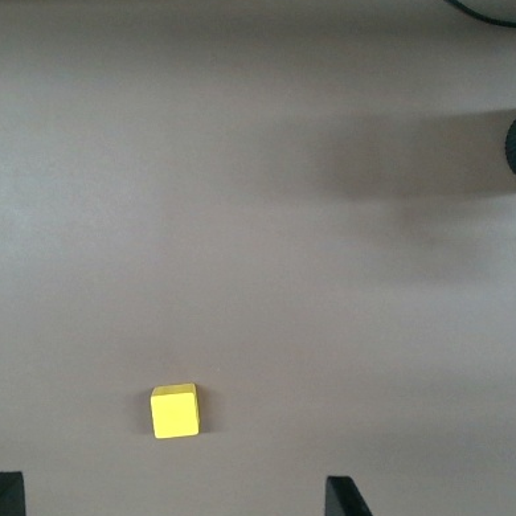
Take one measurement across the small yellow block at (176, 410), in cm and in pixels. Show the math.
Real size ≈ 5.4 cm
Opposite edges: (152, 413), (199, 408)
Apparent size = √((199 − 152)² + (413 − 408)²) = 47 px
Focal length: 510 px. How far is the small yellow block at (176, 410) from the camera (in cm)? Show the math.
Depth = focal length × real size / apparent size = 510 × 5.4 / 47 = 58.6 cm
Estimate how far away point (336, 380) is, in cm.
62.0
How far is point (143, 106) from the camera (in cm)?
59.9
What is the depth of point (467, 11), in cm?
57.7
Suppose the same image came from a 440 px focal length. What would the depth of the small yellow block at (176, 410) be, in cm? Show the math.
Depth = focal length × real size / apparent size = 440 × 5.4 / 47 = 50.6 cm
